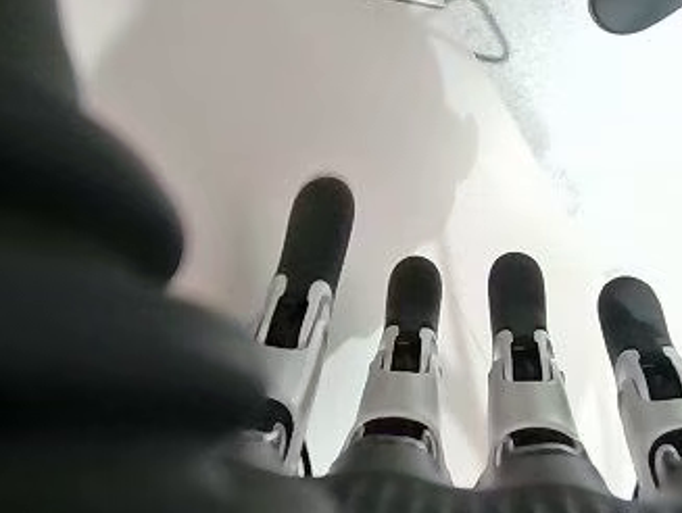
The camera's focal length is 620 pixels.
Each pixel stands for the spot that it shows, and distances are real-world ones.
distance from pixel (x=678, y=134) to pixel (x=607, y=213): 3.5 inches
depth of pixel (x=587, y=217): 22.0 inches
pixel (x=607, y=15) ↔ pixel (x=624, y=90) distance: 2.5 inches
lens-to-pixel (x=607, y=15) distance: 19.3 inches
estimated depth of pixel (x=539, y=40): 20.7 inches
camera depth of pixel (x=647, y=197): 20.9 inches
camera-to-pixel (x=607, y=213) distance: 21.6 inches
